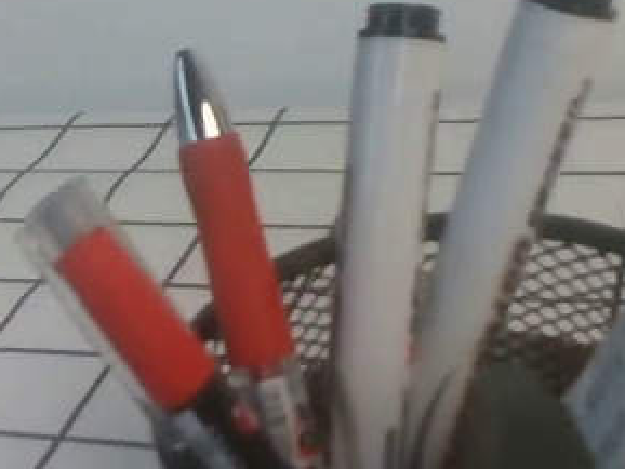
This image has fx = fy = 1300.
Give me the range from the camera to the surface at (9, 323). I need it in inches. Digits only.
16.6
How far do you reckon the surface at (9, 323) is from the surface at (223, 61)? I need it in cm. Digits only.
16.6
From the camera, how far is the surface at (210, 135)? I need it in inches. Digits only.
8.4
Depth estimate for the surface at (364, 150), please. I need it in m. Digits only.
0.219
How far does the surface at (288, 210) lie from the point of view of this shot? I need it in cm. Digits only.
45.9
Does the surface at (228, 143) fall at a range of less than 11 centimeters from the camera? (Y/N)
N
